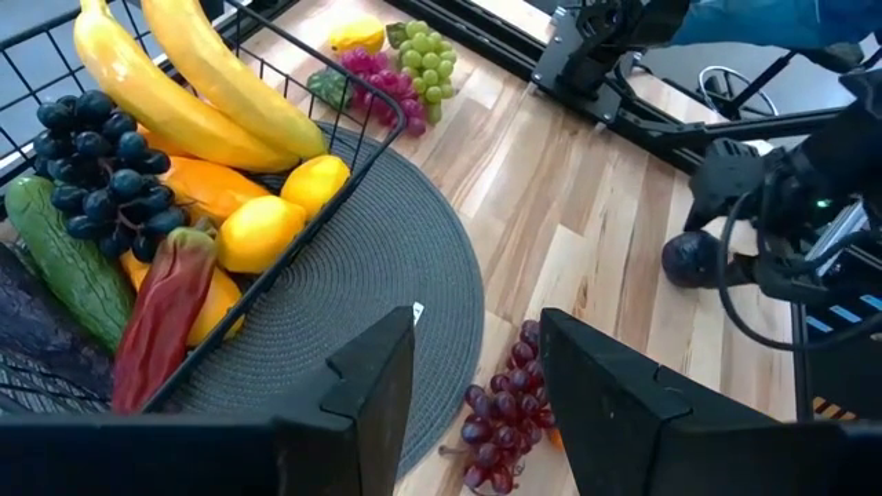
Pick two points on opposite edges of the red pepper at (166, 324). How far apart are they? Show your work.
Actual span ≈ 3.2 cm
Opposite edges: (134, 313), (188, 332)
Span in pixels = √((188 - 134)² + (332 - 313)²) = 57 px
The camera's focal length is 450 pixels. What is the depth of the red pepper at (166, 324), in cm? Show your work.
Depth = focal length · actual span / span in pixels = 450 · 3.2 / 57 = 25.3 cm
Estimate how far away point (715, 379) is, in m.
0.454
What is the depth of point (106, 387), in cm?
27.6
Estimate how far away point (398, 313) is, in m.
0.100
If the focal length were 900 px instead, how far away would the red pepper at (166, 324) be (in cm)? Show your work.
Depth = focal length · actual span / span in pixels = 900 · 3.2 / 57 = 50.5 cm
